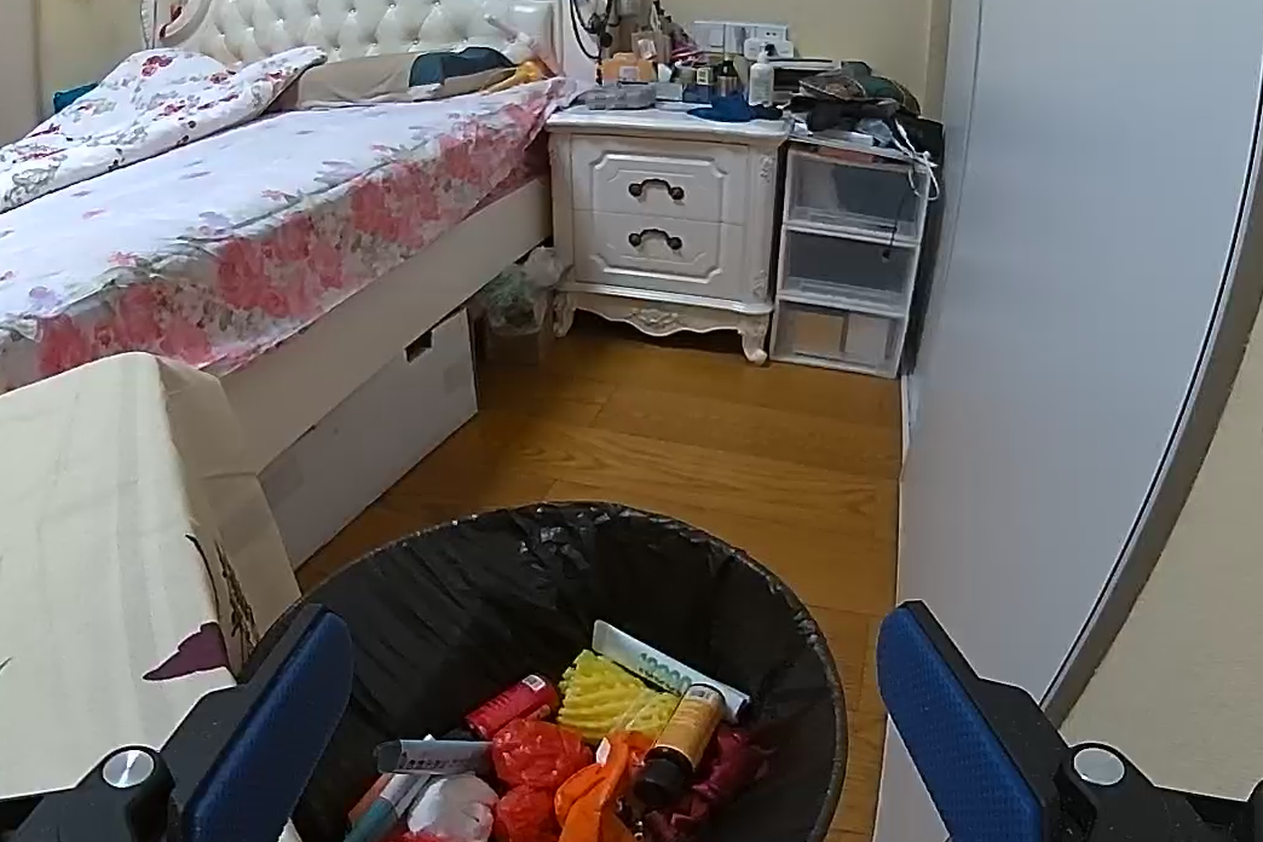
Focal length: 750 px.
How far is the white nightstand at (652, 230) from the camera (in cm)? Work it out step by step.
Physical size: about 49.8 cm
Opposite edges: (554, 221), (772, 241)
Size in the image = sqrt((772 - 554)^2 + (241 - 221)^2) = 219 px
Depth = focal length * physical size / size in the image = 750 * 49.8 / 219 = 170.5 cm
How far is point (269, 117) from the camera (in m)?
1.645
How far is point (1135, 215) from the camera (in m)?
0.337
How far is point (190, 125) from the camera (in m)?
1.411
